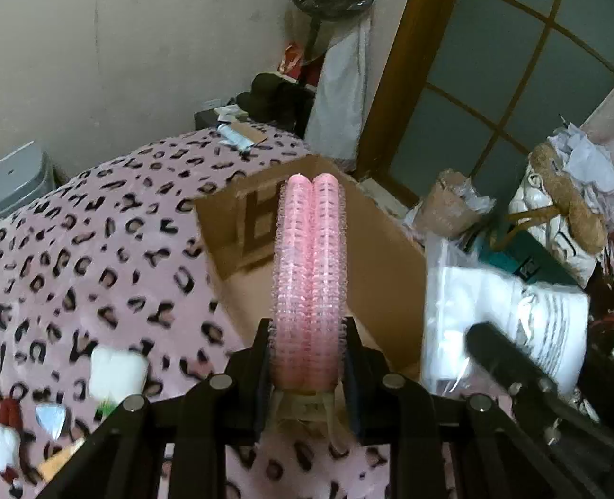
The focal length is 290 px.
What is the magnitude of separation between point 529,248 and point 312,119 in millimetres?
1008

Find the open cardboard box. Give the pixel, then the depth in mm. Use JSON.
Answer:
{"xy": [391, 261], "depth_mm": 267}

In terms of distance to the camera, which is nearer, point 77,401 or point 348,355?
point 348,355

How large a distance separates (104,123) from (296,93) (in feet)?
2.647

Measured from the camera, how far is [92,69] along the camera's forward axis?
673 millimetres

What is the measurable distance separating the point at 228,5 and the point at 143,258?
111.6 centimetres

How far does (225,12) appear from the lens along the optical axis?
2.822 feet

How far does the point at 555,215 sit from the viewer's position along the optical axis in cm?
56.6

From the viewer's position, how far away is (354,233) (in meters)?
0.296

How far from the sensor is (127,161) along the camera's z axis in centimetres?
49.5

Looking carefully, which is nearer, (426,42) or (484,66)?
(484,66)

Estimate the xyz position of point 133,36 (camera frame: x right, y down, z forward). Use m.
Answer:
(-0.624, -0.768, 0.697)

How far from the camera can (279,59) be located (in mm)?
1215

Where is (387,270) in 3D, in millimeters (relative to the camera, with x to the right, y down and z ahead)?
(78, 20, 275)

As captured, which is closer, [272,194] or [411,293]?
[411,293]

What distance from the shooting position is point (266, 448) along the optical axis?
25.1 cm

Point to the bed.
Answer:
[55,266]

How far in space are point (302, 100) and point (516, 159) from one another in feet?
3.114

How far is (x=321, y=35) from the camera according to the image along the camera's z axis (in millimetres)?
1016
